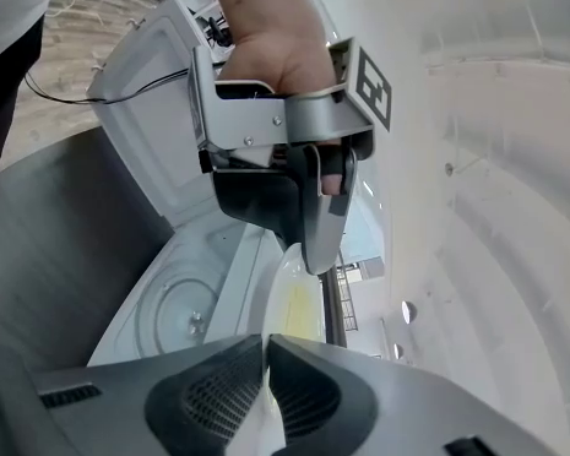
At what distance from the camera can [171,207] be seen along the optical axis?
36.0 cm

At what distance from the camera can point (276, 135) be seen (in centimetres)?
10.8

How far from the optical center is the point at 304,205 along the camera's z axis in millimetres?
143

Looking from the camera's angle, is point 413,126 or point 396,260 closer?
point 413,126

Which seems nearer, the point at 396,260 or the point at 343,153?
the point at 343,153

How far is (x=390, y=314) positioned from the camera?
6.194 metres

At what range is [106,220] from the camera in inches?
9.49

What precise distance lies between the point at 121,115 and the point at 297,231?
1.327 ft

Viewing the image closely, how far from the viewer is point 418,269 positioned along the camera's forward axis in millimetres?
4661

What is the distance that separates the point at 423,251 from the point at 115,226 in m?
5.732

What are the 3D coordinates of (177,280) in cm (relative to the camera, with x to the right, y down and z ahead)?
(-19.8, 9.4, 29.9)

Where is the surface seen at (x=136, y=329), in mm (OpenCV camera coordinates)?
(-219, 147, 201)

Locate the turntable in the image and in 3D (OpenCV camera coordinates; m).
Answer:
(174, 308), at (-0.191, 0.137, 0.270)

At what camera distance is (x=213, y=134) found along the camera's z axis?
9.4 cm

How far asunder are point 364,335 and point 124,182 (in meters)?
8.178

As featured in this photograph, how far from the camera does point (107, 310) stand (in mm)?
196

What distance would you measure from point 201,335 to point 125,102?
1.554ft

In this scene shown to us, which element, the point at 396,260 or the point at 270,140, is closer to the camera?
the point at 270,140
